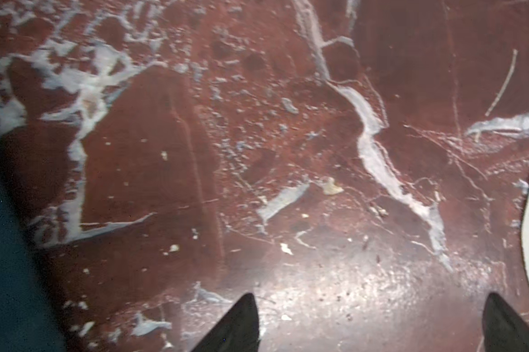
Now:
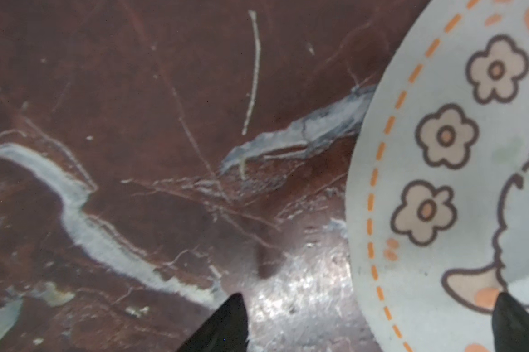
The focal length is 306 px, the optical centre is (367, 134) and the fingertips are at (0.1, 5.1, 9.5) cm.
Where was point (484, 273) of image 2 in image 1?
out of view
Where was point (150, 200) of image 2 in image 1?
[416, 141]
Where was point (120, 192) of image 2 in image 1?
[400, 131]
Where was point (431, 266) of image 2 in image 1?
out of view
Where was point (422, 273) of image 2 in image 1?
out of view
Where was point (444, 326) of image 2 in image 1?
out of view
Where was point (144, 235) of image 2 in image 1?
[403, 162]
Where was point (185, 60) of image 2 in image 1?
[469, 66]
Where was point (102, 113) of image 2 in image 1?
[410, 83]
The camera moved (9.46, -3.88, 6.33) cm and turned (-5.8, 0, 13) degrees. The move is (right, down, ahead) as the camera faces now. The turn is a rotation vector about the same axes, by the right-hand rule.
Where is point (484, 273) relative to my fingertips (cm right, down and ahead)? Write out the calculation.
Same point in image 1: out of view, so can't triangulate
Depth by eye ≈ 10.4 cm
Right of the camera ≈ 4.0 cm
Down from the camera ≈ 4.4 cm
Offset = (right, down, depth) - fingertips = (4.0, 4.4, 10.4) - (0.1, 5.1, 9.5) = (3.9, -0.7, 0.9) cm
Would closing now pinch that exact spot? maybe
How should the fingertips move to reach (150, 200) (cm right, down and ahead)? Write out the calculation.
Same point in image 1: (416, 141)
Lens distortion: small
Without the rotation = (416, 141) rotated by (5.8, 0, -13) degrees = (413, 99)
Disparity in x = 413 - 150 = 263 px
Pixels from centre = 413 - 367 = 46 px
Depth = (focal length * move right - pixels from centre * move ahead) / disparity = (306 * 9.46 - 46 * 6.33) / 263 = (2894.76 - 291.18) / 263 = 2603.58 / 263 = 9.9 cm
Right of the camera = (x - centre x) * depth / focal length = (150 - 367) * 9.9 / 306 = -7.0 cm
Down from the camera = (y - centre y) * depth / focal length = (200 - 134) * 9.9 / 306 = 2.1 cm
Offset = (right, down, depth) - fingertips = (-7.0, 2.1, 9.9) - (0.1, 5.1, 9.5) = (-7.1, -3.0, 0.4) cm
Would closing now pinch that exact spot? no
